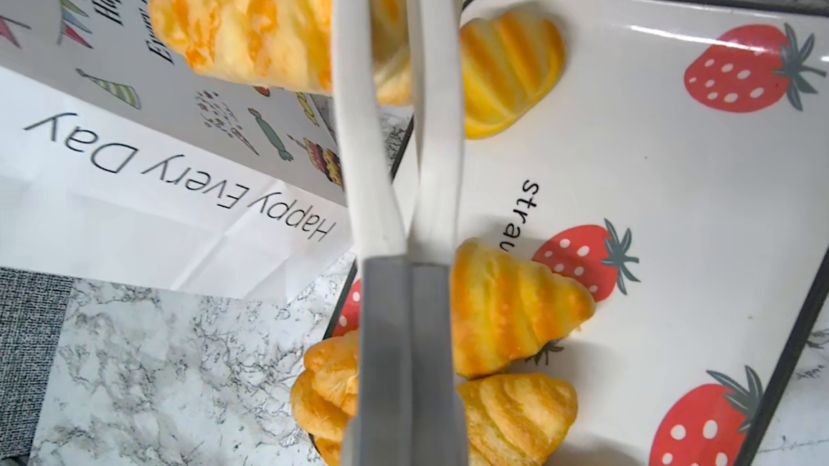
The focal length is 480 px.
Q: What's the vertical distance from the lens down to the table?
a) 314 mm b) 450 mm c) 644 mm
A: a
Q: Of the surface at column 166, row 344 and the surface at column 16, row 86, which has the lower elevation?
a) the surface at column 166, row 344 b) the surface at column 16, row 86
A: a
